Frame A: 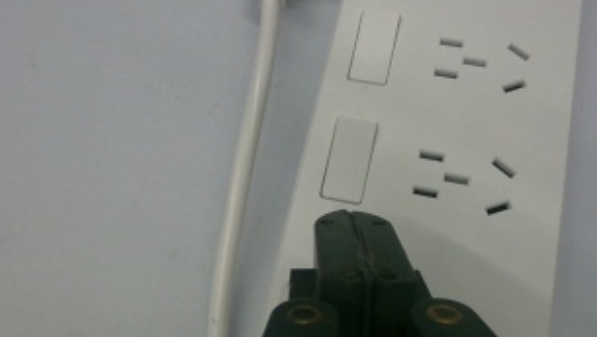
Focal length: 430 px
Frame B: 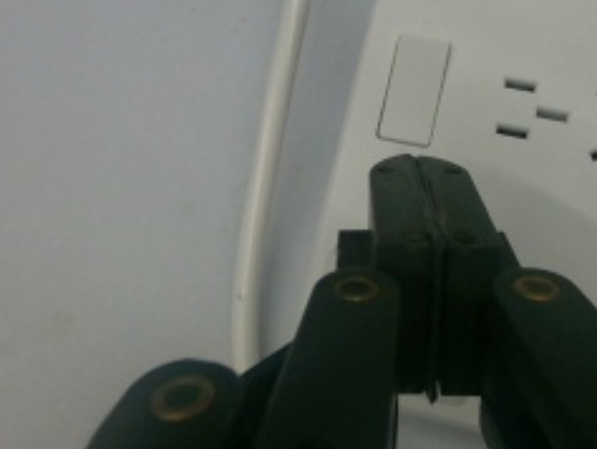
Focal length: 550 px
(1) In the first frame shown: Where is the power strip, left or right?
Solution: Right
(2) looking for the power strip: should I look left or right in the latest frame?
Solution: Right
